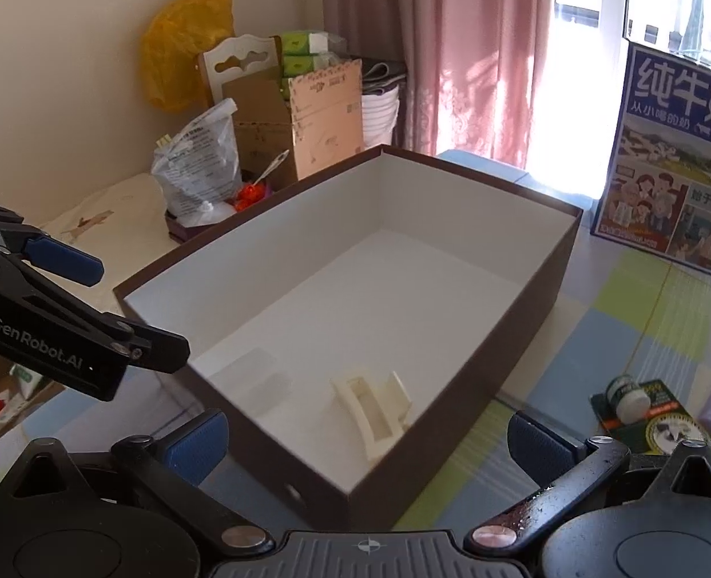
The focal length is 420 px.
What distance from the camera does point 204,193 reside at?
44.13 inches

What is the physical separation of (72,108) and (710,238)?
5.904 ft

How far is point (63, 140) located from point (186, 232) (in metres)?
0.78

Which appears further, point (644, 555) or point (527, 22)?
point (527, 22)

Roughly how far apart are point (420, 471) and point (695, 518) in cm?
21.4

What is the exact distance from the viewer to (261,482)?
28.6cm

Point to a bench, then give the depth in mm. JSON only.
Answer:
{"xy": [627, 316], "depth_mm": 409}

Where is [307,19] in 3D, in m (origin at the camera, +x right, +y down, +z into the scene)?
(-0.243, -1.328, 1.798)

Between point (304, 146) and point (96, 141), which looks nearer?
point (304, 146)

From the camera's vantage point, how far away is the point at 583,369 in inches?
14.17

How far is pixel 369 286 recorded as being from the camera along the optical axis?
463 millimetres

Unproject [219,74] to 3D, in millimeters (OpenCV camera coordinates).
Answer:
(-458, -722, 1261)

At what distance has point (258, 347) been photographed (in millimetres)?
401

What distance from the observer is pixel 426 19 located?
1.34 meters

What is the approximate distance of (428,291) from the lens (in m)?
0.45

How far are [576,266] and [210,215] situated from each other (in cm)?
87.9

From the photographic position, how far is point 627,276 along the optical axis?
1.515ft

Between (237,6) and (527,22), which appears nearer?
(527,22)
